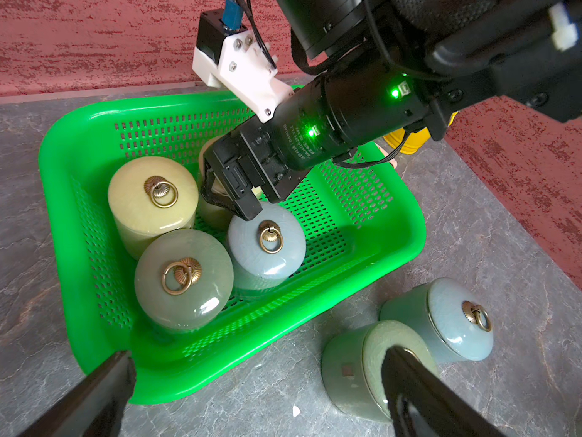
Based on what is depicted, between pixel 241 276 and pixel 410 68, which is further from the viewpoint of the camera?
pixel 241 276

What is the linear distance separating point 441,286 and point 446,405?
27.0 cm

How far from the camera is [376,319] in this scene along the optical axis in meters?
0.367

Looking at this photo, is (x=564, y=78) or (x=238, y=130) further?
(x=238, y=130)

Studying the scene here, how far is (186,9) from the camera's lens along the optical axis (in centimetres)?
37.8

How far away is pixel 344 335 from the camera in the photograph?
0.998 ft

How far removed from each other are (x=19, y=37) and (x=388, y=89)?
450 mm

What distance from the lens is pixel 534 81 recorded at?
12.8 centimetres

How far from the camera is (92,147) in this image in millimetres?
246

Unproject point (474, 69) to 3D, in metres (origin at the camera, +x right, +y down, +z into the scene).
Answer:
(0.084, -0.065, 0.131)

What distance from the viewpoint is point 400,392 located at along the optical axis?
0.091 metres

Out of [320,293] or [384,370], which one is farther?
[320,293]

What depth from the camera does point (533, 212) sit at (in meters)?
0.639

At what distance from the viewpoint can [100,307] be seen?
18.2cm

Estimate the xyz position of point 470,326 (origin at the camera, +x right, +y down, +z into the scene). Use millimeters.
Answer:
(181, 103, 294)

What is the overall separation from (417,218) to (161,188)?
0.971 feet

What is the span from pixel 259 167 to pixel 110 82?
1.230 feet
